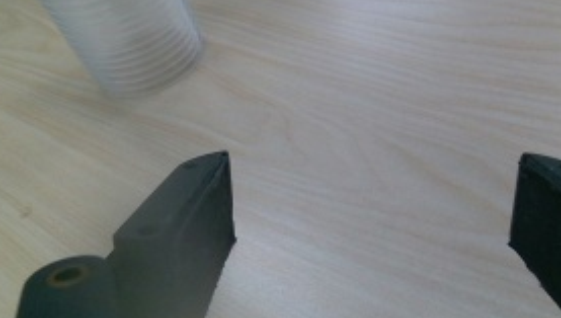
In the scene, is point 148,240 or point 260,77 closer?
point 148,240

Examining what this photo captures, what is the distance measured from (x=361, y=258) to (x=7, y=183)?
188 mm

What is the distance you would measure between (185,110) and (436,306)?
0.165m

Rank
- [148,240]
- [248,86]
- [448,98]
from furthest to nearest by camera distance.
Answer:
1. [248,86]
2. [448,98]
3. [148,240]

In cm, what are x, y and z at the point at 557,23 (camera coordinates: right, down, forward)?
(15.5, -7.6, 22.8)

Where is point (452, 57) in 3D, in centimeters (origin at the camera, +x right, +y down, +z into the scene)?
(9.3, -5.5, 22.9)

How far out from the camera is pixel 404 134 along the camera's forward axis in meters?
0.203

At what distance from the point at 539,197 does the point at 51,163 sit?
0.236 m

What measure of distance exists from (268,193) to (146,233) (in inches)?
5.12

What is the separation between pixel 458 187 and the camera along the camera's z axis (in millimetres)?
178

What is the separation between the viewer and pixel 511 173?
176mm

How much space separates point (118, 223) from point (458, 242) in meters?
0.147

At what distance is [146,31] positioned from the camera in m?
0.243

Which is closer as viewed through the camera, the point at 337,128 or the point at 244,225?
the point at 244,225

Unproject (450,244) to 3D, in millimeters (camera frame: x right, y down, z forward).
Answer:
(66, 33, 164)

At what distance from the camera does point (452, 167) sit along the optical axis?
0.185 metres

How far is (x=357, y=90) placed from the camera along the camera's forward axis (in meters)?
0.229

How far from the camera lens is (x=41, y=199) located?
0.754ft

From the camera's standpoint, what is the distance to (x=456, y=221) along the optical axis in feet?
0.554

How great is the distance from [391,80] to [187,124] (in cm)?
11.1

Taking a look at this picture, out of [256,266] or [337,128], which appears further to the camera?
[337,128]

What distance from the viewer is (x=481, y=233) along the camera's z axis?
16.3cm

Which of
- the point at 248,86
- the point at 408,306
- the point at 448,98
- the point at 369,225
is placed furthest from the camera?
the point at 248,86
